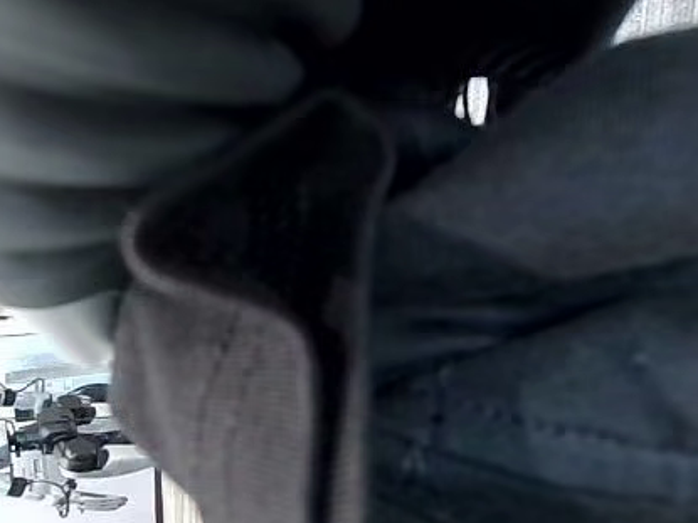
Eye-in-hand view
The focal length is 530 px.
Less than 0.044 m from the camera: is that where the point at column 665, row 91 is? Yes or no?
No.

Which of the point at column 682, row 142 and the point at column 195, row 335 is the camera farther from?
The point at column 682, row 142.

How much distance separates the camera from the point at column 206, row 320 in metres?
About 0.065 m.

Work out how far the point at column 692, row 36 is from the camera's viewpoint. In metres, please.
About 0.101 m.

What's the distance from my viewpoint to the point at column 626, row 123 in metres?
About 0.096 m.

